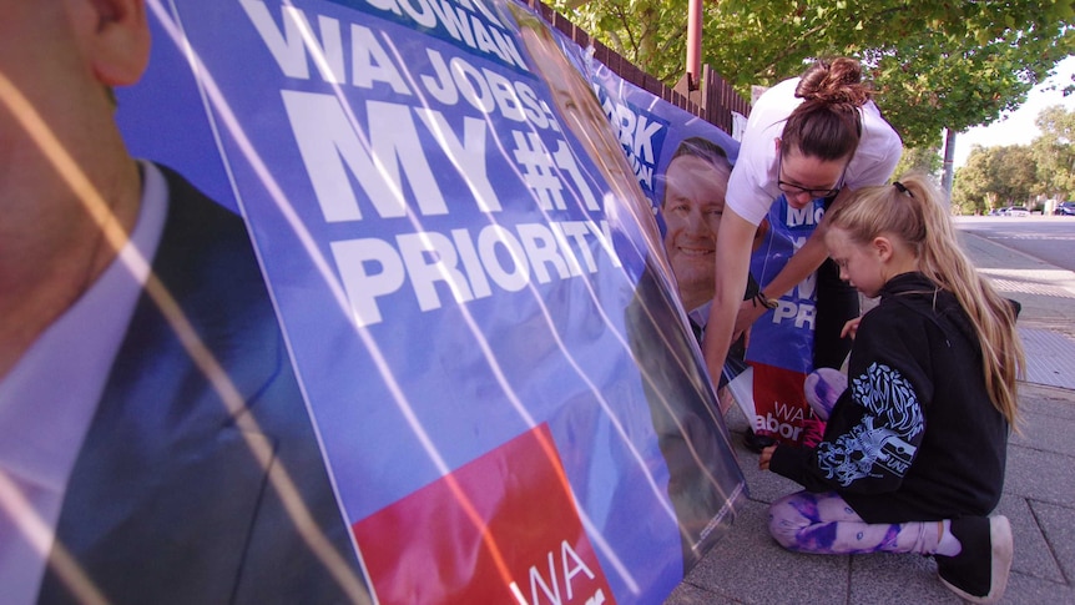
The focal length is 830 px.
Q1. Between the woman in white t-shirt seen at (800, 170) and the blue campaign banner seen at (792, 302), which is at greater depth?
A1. the blue campaign banner

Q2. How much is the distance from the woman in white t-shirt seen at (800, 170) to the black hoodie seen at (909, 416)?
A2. 52.3 centimetres

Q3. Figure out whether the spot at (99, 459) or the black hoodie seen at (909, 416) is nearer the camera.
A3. the spot at (99, 459)

